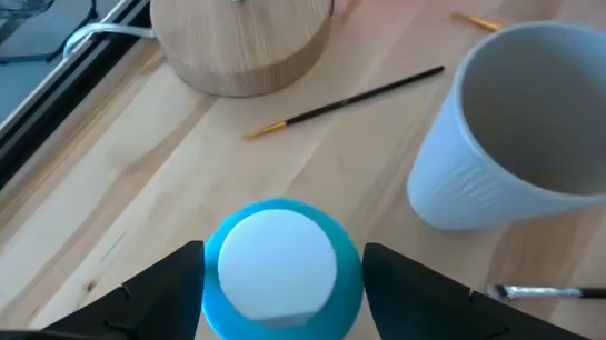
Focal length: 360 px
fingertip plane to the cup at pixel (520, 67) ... 3.4 inches
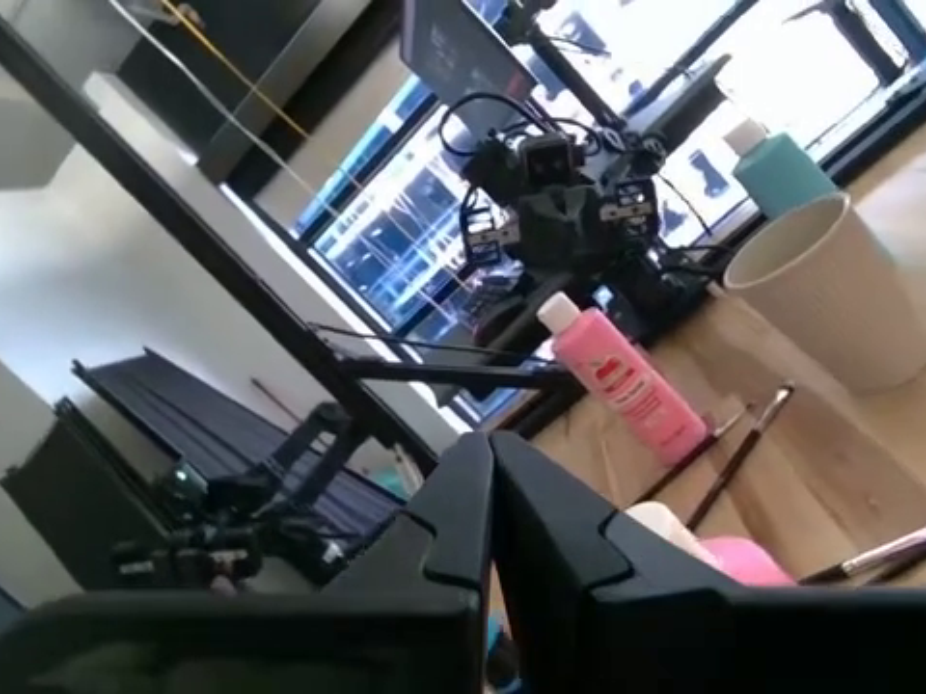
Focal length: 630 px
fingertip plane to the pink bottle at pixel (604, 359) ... 13.7 inches
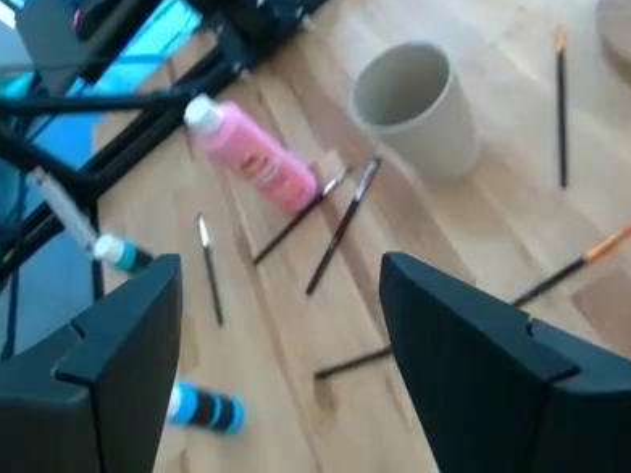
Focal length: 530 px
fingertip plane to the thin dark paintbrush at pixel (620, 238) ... 8.8 inches
